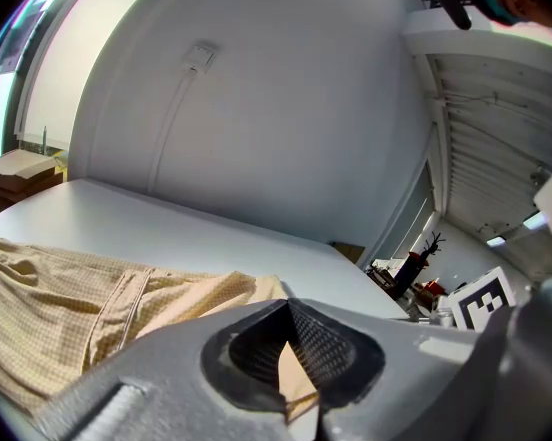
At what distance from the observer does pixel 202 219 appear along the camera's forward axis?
0.472 metres

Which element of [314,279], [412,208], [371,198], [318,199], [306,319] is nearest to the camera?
[306,319]

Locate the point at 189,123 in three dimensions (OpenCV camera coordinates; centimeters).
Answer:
(-29.9, -33.2, 43.5)

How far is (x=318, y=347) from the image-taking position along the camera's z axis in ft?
0.220

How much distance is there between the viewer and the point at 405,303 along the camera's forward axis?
9.330 feet

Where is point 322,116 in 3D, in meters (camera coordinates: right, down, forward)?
(0.207, -0.483, 0.601)

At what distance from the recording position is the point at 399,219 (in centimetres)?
196.8

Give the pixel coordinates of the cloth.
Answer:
(69, 295)

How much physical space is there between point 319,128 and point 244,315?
2.495 feet

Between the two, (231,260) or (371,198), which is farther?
(371,198)

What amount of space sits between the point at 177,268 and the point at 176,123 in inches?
18.62

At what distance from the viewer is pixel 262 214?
0.697m

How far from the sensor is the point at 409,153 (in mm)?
1041

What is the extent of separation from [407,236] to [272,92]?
12.086ft

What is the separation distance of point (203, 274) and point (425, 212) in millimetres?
4392

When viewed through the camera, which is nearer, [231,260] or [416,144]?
[231,260]

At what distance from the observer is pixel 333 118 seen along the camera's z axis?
62.4cm

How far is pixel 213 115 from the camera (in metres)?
0.454
